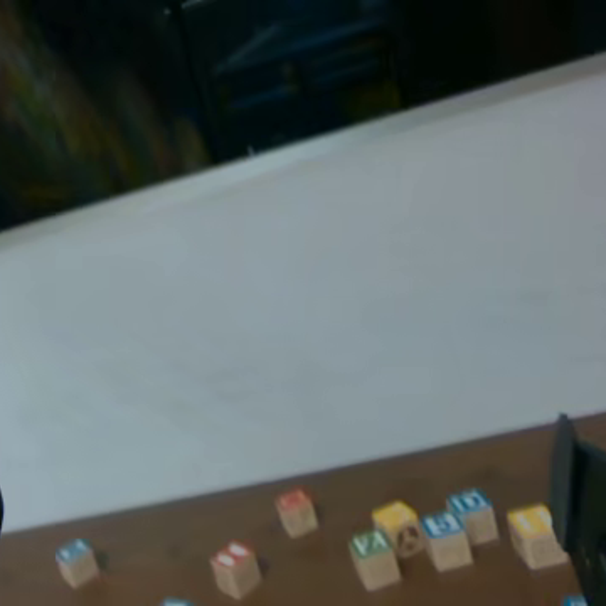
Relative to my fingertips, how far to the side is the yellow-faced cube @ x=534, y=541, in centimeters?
right: 20.2
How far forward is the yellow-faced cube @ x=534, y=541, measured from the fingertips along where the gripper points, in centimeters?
22.8
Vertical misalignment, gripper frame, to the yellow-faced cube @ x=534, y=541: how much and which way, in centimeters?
down: 26.5
